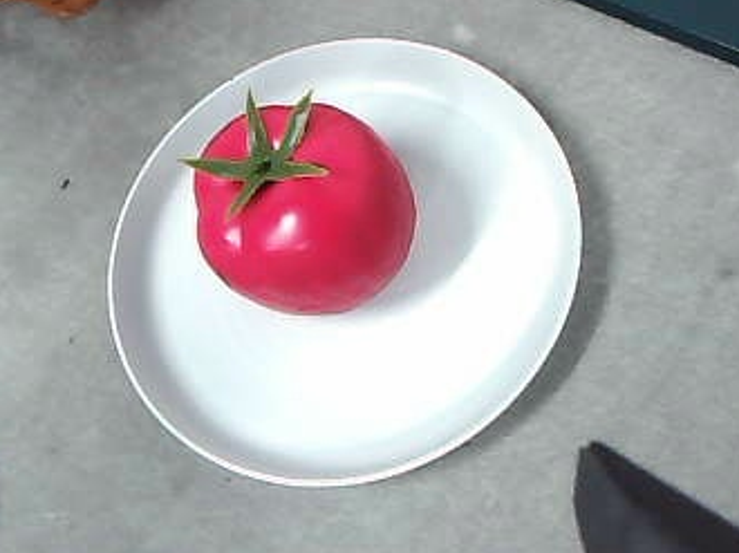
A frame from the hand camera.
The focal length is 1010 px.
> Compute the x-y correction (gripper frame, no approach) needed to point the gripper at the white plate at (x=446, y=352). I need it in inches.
right 2.3 inches, down 4.0 inches
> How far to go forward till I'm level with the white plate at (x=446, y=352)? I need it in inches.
8.9 inches
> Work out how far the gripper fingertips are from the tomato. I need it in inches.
8.8 inches
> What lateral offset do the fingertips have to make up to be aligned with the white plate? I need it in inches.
right 2.3 inches
